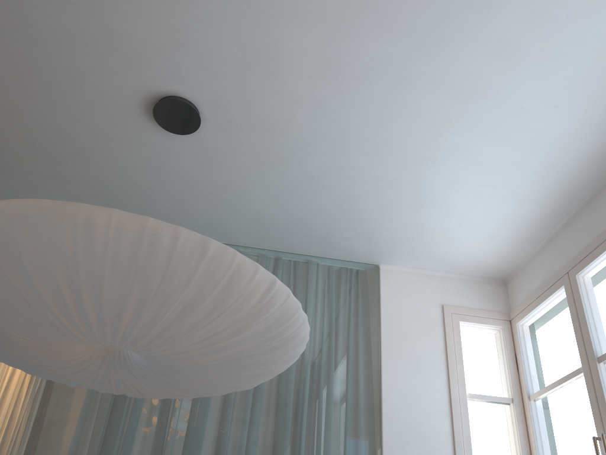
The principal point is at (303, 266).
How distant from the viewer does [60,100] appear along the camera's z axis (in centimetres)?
263

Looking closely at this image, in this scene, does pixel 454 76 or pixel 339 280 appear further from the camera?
pixel 339 280

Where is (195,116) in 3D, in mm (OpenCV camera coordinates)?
(-537, -752, 2617)

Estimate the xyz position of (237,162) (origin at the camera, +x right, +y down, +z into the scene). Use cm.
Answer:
(-37, -59, 293)

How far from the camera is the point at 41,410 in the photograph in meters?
2.91

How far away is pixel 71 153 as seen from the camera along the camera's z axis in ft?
9.72

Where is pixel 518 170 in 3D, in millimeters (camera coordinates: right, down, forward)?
(1172, -524, 2844)

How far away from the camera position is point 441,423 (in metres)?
3.24

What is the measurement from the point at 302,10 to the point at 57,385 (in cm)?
238

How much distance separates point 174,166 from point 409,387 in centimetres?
197

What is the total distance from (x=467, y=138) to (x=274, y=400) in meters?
1.84

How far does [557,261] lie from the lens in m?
3.24

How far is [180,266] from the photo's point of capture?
1.50 meters

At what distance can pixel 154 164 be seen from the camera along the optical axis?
3.00 meters

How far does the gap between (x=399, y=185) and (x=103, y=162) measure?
1.70m

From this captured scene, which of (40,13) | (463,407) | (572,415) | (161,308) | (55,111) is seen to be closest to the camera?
(161,308)

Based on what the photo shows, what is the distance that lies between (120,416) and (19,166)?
62.2 inches

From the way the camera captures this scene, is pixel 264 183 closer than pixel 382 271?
Yes

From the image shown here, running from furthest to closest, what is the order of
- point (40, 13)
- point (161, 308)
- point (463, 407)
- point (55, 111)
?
point (463, 407)
point (55, 111)
point (40, 13)
point (161, 308)

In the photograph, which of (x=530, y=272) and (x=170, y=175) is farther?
(x=530, y=272)

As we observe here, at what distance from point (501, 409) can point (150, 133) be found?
3020 cm

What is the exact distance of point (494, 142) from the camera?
8.80ft

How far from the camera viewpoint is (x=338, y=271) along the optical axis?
12.1 ft
